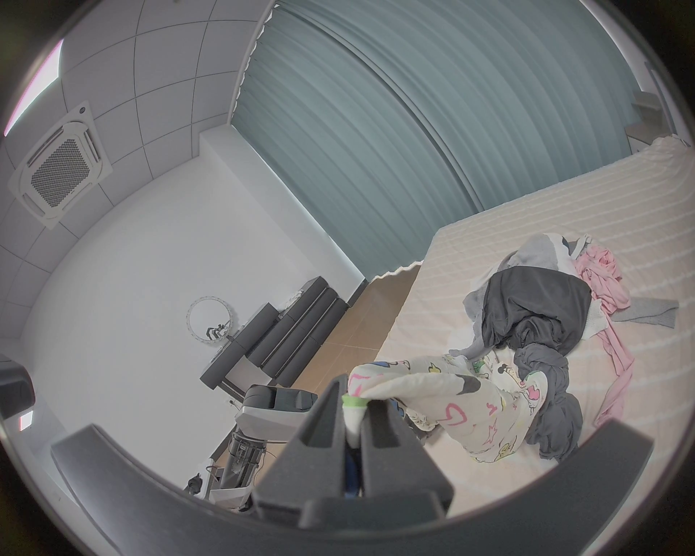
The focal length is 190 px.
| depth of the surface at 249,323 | 165 cm |
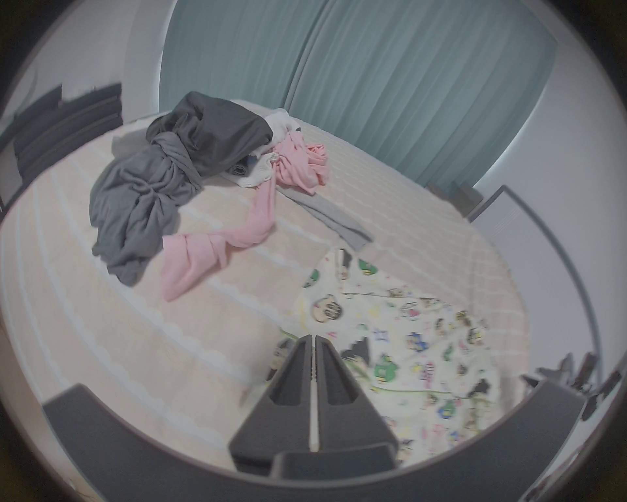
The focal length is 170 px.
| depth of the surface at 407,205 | 63 cm |
